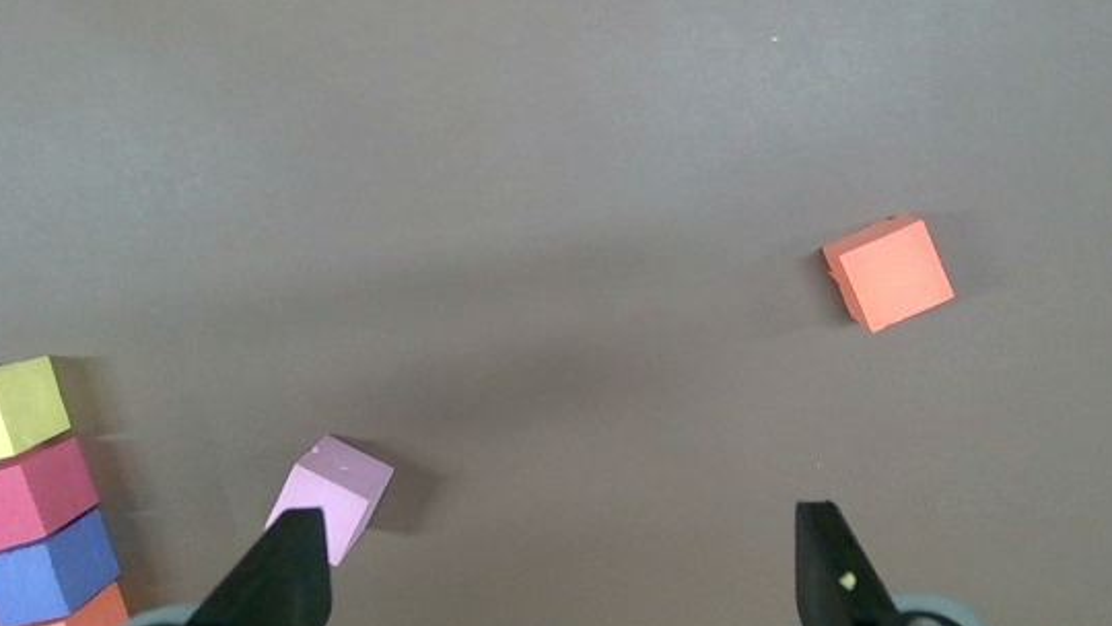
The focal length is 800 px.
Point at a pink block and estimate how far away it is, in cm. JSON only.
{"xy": [338, 480], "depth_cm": 58.6}
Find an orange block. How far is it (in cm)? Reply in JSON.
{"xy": [888, 272], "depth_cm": 54.1}
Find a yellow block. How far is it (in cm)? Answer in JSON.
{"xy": [9, 408], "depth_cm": 59.7}
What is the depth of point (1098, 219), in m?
0.586
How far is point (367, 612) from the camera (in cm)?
65.6
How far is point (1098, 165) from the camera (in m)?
0.582
